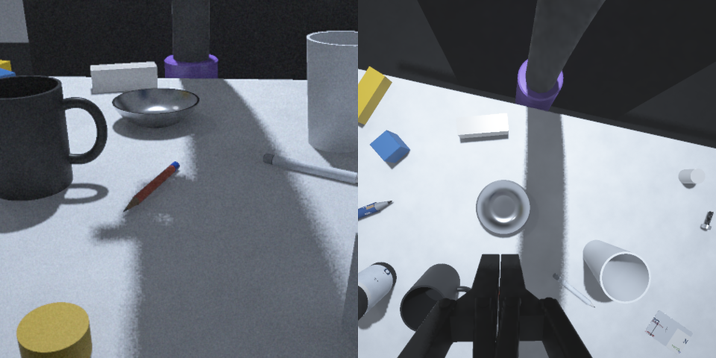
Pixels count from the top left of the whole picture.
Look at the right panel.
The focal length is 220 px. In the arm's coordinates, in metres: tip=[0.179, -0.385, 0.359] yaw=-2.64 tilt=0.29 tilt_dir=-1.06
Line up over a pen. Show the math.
Pen: at (573, 289)
Going straight down, the gripper lands at: (505, 203)
Gap right in the image ~ 0.136 m
Gap up in the image ~ -0.170 m
Image right, in the arm's axes = (cos(yaw), sin(yaw)) = (cos(-2.64), sin(-2.64)) = (-0.877, -0.481)
Image up, in the arm's axes = (-sin(yaw), cos(yaw)) = (0.481, -0.877)
Move = gap right * image right + gap up * image up = 0.136 * (-0.877, -0.481) + (-0.170) * (0.481, -0.877) = (-0.201, 0.084) m
Target = tip + move = (0.179, -0.385) + (-0.201, 0.084) = (-0.022, -0.301) m
Distance to move = sqrt((-0.201)**2 + 0.084**2) = 0.218 m
Lined up already (within 0.02 m)? 0.218 >= 0.02, so no
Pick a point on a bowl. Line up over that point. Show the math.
Bowl: at (503, 207)
Going straight down, the gripper lands at: (505, 203)
Gap right in the image ~ -0.003 m
Gap up in the image ~ -0.008 m
Image right, in the arm's axes = (cos(yaw), sin(yaw)) = (cos(-2.64), sin(-2.64)) = (-0.877, -0.481)
Image up, in the arm's axes = (-sin(yaw), cos(yaw)) = (0.481, -0.877)
Move = gap right * image right + gap up * image up = -0.003 * (-0.877, -0.481) + (-0.008) * (0.481, -0.877) = (-0.001, 0.008) m
Target = tip + move = (0.179, -0.385) + (-0.001, 0.008) = (0.178, -0.377) m
Distance to move = sqrt((-0.001)**2 + 0.008**2) = 0.008 m
Lined up already (within 0.02 m)? 0.008 < 0.02, so yes
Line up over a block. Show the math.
Block: at (482, 125)
Going straight down, the gripper lands at: (505, 203)
Gap right in the image ~ -0.044 m
Gap up in the image ~ 0.149 m
Image right, in the arm's axes = (cos(yaw), sin(yaw)) = (cos(-2.64), sin(-2.64)) = (-0.877, -0.481)
Image up, in the arm's axes = (-sin(yaw), cos(yaw)) = (0.481, -0.877)
Move = gap right * image right + gap up * image up = -0.044 * (-0.877, -0.481) + 0.149 * (0.481, -0.877) = (0.110, -0.110) m
Target = tip + move = (0.179, -0.385) + (0.110, -0.110) = (0.289, -0.495) m
Distance to move = sqrt(0.110**2 + (-0.110)**2) = 0.156 m
Lined up already (within 0.02 m)? 0.156 >= 0.02, so no
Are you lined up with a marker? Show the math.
Marker: at (362, 212)
Going straight down, the gripper lands at: (505, 203)
Gap right in the image ~ -0.273 m
Gap up in the image ~ -0.016 m
Image right, in the arm's axes = (cos(yaw), sin(yaw)) = (cos(-2.64), sin(-2.64)) = (-0.877, -0.481)
Image up, in the arm's axes = (-sin(yaw), cos(yaw)) = (0.481, -0.877)
Move = gap right * image right + gap up * image up = -0.273 * (-0.877, -0.481) + (-0.016) * (0.481, -0.877) = (0.232, 0.145) m
Target = tip + move = (0.179, -0.385) + (0.232, 0.145) = (0.411, -0.240) m
Distance to move = sqrt(0.232**2 + 0.145**2) = 0.274 m
Lined up (within 0.02 m)? 0.274 >= 0.02, so no
